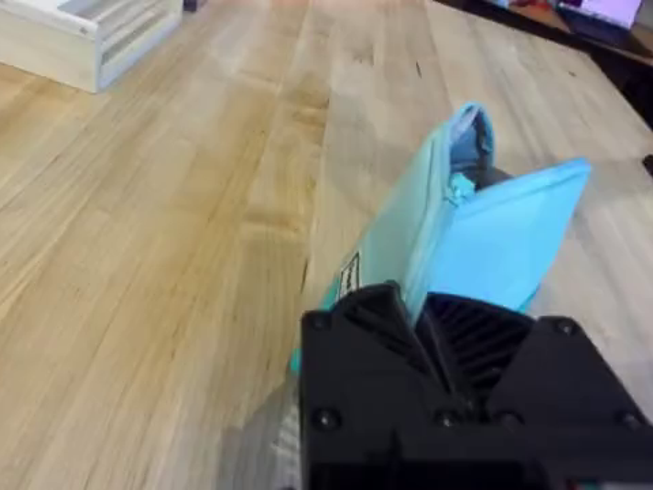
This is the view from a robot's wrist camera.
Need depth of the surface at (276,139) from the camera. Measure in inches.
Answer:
15.8
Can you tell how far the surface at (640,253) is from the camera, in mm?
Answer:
453
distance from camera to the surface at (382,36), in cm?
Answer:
65.8
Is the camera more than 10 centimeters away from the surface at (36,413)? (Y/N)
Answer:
Y
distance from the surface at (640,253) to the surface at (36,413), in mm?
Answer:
473
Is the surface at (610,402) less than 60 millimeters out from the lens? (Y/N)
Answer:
N
